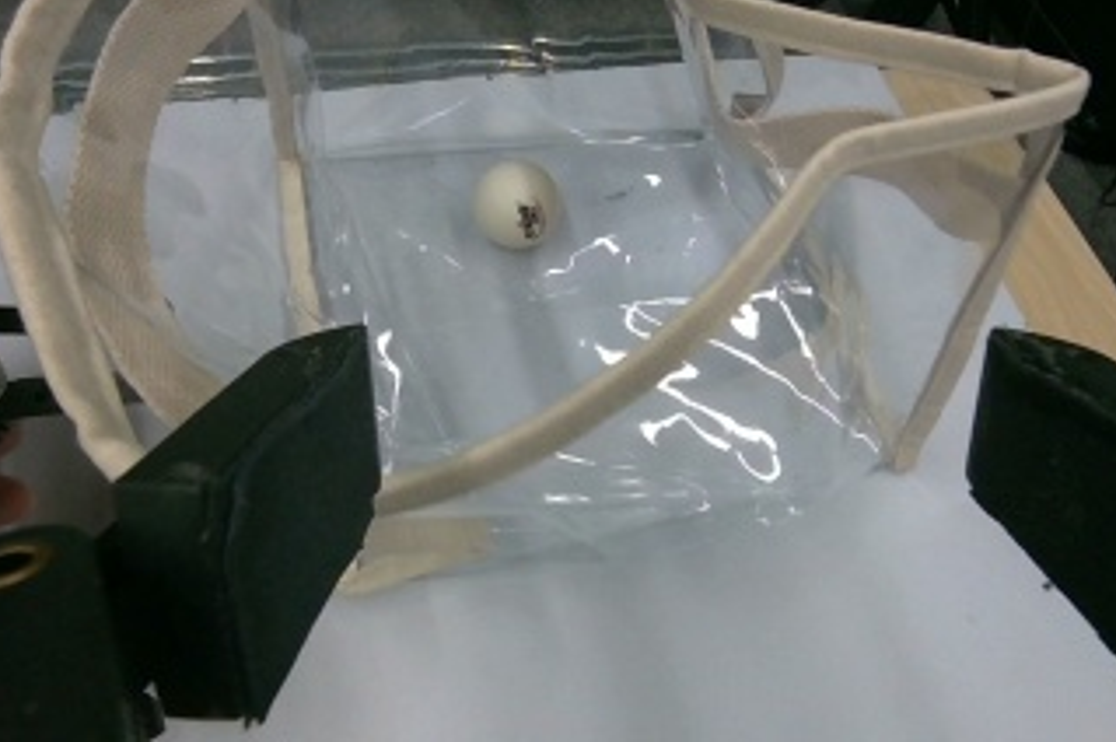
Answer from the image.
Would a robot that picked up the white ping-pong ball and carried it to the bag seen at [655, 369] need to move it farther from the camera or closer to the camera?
Closer
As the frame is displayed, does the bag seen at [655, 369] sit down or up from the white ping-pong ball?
Down
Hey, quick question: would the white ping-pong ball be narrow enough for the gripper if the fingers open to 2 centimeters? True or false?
False
